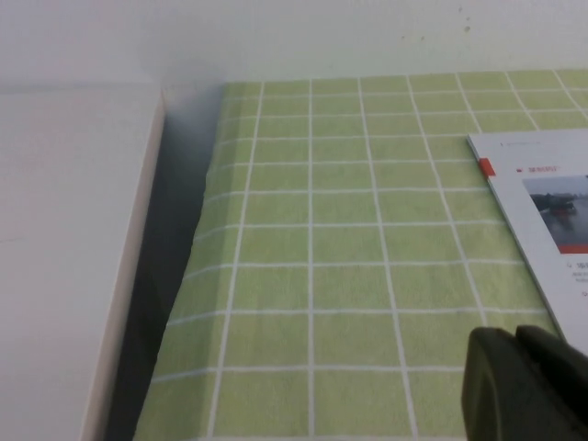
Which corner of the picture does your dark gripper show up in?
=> My gripper shows up in the bottom right corner.
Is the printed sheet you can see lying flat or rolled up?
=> Lying flat
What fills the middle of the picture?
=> Green square tiles with pale lines
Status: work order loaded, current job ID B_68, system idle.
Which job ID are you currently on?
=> My current job ID is B_68.
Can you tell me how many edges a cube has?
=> Twelve edges
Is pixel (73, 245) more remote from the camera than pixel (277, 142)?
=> no
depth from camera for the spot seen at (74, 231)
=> roughly 406 millimetres
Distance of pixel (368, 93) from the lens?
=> roughly 550 millimetres
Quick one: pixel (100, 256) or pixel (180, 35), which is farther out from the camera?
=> pixel (180, 35)
